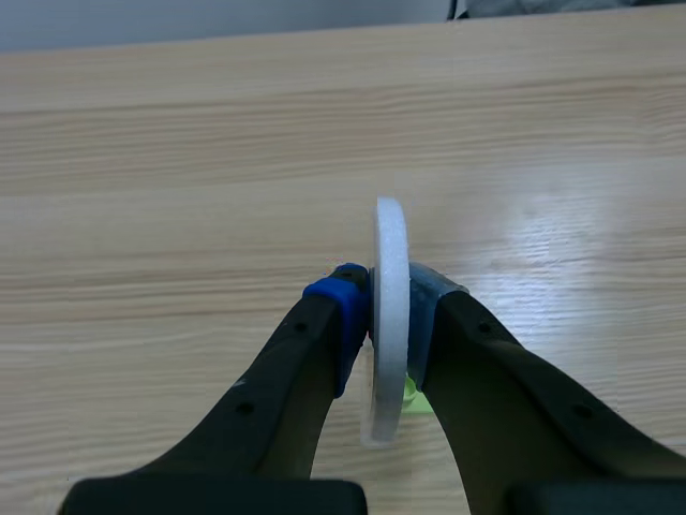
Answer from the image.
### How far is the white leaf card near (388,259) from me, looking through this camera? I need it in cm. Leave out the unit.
10.3

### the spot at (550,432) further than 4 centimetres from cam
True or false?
True

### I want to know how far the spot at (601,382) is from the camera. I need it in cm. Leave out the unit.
19.8

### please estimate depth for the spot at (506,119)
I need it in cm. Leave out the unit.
27.1

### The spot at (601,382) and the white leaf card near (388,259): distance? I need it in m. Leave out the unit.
0.157

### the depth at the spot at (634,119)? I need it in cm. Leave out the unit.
26.5

